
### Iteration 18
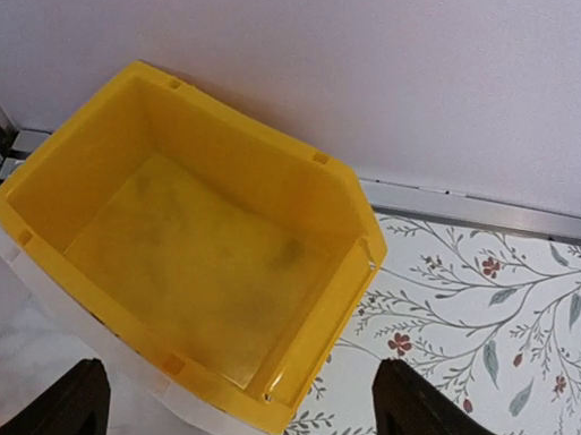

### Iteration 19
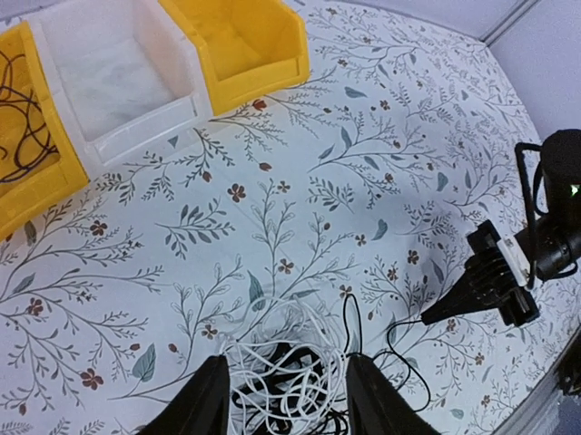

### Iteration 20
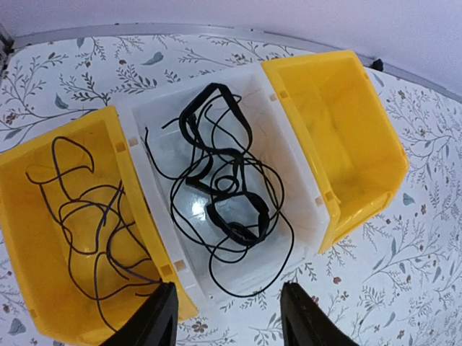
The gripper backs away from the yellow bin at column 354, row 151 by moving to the left.
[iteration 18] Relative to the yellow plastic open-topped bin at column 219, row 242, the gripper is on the right.
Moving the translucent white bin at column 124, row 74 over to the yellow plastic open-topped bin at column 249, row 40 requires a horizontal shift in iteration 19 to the right.
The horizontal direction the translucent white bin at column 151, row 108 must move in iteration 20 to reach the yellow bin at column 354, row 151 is right.
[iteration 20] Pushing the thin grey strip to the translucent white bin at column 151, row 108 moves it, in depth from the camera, closer
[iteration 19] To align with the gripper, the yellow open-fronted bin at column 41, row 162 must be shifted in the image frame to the right.
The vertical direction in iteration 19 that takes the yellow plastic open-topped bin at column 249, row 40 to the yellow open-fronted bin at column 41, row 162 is down.
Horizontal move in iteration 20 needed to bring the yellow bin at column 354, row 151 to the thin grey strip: left.
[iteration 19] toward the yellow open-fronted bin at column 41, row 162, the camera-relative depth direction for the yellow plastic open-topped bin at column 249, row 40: closer
